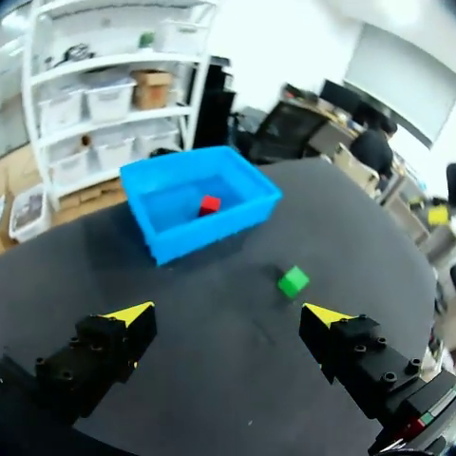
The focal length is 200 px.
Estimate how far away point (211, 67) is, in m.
1.247
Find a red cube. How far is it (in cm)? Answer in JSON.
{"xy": [210, 206], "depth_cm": 32.2}
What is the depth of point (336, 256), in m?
0.367
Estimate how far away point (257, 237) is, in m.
0.347
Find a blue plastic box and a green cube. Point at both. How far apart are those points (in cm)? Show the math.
Blue plastic box: pixel (165, 187), depth ≈ 36.8 cm
Green cube: pixel (294, 280), depth ≈ 27.2 cm
Offset across the image ≈ 26.6 cm
Depth offset = 36.8 - 27.2 = 9.6 cm
Distance = √(offset across the image² + depth offset²) = √(26.6² + 9.6²) = 28.3 cm
